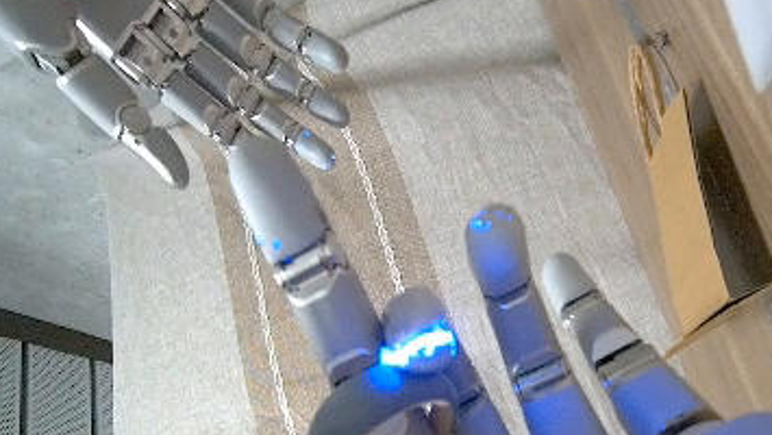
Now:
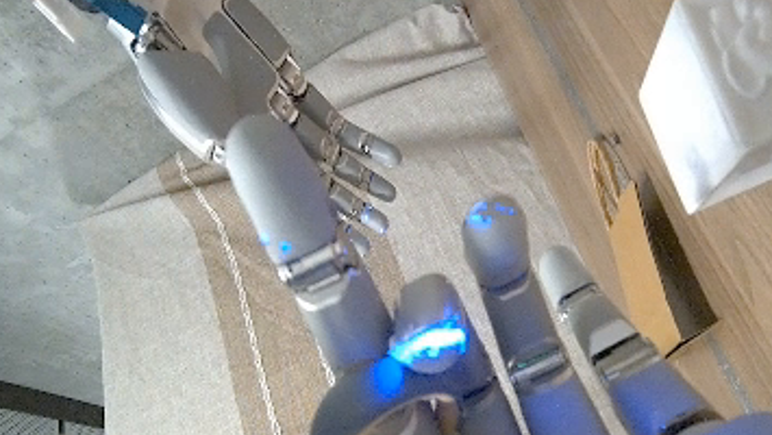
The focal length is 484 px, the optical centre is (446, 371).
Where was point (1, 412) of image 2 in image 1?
[33, 348]
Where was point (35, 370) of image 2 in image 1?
[65, 309]
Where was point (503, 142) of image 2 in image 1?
[537, 69]
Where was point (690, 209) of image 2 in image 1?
[760, 82]
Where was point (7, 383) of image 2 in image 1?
[38, 320]
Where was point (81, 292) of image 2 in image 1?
[102, 231]
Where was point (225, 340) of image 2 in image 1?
[230, 284]
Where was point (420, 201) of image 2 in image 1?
[440, 136]
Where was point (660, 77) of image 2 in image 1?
out of view
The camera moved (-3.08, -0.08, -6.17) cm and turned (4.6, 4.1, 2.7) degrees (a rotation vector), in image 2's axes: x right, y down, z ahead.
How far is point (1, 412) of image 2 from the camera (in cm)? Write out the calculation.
In image 1: (33, 348)
Lens distortion: small
Corrected for the turn = (33, 348) rotated by (-4.6, -4.1, -2.7) degrees = (-31, 408)
Disparity in x = -31 − 1 = -32 px
Pixels from centre = -31 − 446 = -477 px
Depth = (focal length × move right − pixels from centre × move ahead) ÷ disparity = (484 × (-3.08) − (-477) × (-6.17)) ÷ (-32) = (-1490.72 − 2943.09) ÷ (-32) = -4433.81 ÷ (-32) = 138.6 cm
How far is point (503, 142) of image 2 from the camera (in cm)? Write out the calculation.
In image 1: (537, 69)
Lens distortion: small, but non-square pixels can throw off triangulation
Depth ≈ 77.6 cm
